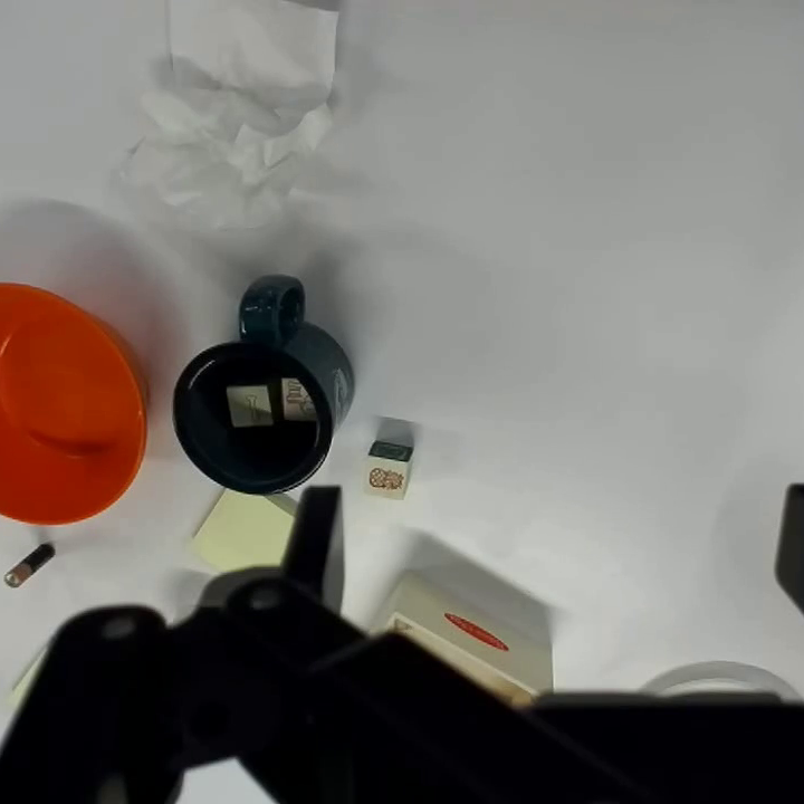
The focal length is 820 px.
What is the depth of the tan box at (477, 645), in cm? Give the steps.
True size ≈ 13.1 cm
Edges: (389, 598), (551, 685)
Apparent size = √((551 − 389)² + (685 − 598)²) = 184 px
Distance = focal length × true size ÷ apparent size = 820 × 13.1 ÷ 184 = 58.4 cm
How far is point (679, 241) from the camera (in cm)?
53.3
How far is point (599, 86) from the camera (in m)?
0.509
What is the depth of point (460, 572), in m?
0.640
